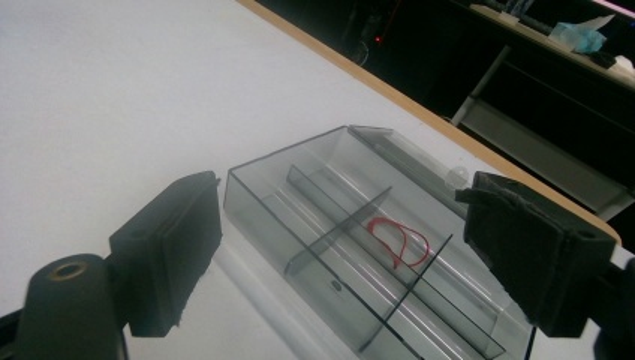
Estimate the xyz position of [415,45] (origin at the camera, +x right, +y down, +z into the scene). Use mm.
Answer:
(484, -656, 1591)

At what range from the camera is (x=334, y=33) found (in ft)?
5.711

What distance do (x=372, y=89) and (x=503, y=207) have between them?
457 mm

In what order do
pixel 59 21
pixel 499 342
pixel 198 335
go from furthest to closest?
pixel 59 21 → pixel 499 342 → pixel 198 335

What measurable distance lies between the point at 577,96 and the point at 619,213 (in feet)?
1.782

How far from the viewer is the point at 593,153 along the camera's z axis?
1368 mm

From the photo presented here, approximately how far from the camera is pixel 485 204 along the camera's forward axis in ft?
0.294

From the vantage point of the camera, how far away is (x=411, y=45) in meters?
1.619

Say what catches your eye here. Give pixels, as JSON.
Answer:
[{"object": "red rubber band", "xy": [397, 239]}]

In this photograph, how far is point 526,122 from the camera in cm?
147.7

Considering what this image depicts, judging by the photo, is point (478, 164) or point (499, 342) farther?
point (478, 164)

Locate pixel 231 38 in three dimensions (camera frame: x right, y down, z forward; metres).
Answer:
(-0.117, -0.193, 0.443)

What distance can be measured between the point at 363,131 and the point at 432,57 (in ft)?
4.480

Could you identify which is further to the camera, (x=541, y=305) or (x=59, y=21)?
(x=59, y=21)

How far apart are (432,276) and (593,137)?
1561mm

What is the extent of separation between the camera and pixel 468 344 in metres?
0.201

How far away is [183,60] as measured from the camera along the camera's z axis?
359 millimetres

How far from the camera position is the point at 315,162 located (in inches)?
10.75
